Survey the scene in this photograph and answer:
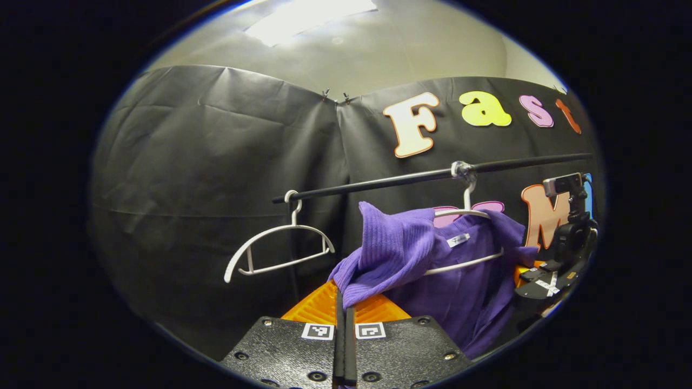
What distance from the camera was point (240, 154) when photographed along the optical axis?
0.425m

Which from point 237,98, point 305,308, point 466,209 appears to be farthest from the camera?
point 237,98

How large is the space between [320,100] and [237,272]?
94.5 cm

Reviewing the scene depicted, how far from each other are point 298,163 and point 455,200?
0.571 meters

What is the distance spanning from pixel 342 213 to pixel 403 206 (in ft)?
0.820

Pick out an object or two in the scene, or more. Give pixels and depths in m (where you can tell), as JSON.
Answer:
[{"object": "black rod", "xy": [411, 178], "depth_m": 0.270}, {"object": "ribbed orange hamper", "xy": [319, 305], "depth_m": 0.087}, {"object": "purple sweater", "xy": [432, 270]}]

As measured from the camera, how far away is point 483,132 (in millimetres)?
454

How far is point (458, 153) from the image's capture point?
519 mm

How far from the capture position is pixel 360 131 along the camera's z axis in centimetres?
79.6

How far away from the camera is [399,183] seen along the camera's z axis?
0.926 feet

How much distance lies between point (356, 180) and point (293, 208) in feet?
1.376

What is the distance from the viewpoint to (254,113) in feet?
1.572

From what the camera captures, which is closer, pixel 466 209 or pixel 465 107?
pixel 466 209

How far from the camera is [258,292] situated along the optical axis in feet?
1.218

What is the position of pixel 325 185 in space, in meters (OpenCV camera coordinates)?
(-0.082, -0.054, 0.665)

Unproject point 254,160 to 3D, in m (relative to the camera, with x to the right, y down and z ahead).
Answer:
(-0.277, -0.127, 0.460)

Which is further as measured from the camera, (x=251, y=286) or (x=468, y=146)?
(x=468, y=146)

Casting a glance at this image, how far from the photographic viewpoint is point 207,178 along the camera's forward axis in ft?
1.111
